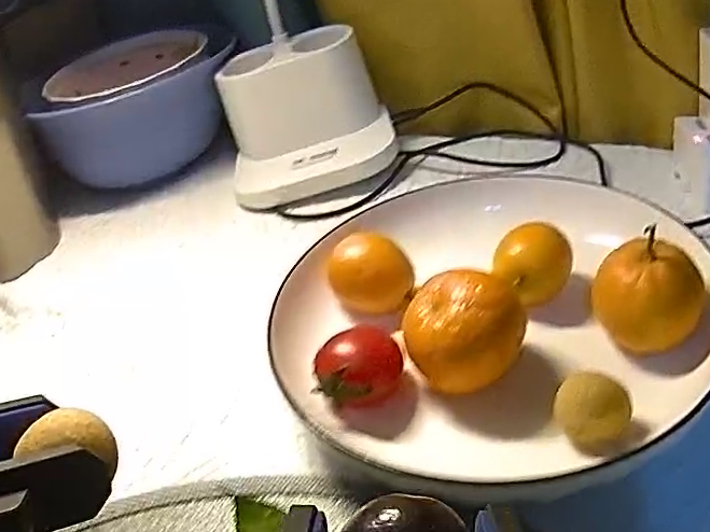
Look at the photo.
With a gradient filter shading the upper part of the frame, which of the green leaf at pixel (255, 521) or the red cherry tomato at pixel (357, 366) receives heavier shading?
the red cherry tomato
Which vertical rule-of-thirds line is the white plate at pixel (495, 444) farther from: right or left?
left
